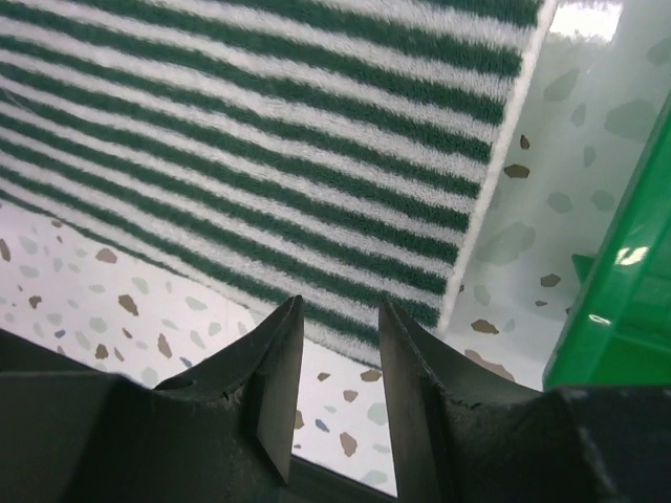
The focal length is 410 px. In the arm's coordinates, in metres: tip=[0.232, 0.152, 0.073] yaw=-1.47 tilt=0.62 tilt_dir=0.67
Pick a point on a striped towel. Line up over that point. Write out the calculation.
Striped towel: pixel (271, 149)
Spot straight below the gripper: (389, 248)
Error right in the image ≈ -0.066 m
Error up in the image ≈ 0.046 m
Image right, in the arm's axes = (cos(yaw), sin(yaw)) = (cos(-1.47), sin(-1.47)) = (0.101, -0.995)
Image up, in the arm's axes = (-sin(yaw), cos(yaw)) = (0.995, 0.101)
Move = error right × image right + error up × image up = -0.066 × (0.101, -0.995) + 0.046 × (0.995, 0.101) = (0.039, 0.070) m
Goal = tip + move = (0.232, 0.152) + (0.039, 0.070) = (0.271, 0.222) m
Length of the move = √(0.039² + 0.070²) = 0.080 m
Lined up to begin with (within 0.02 m)? 0.080 ≥ 0.02, so no
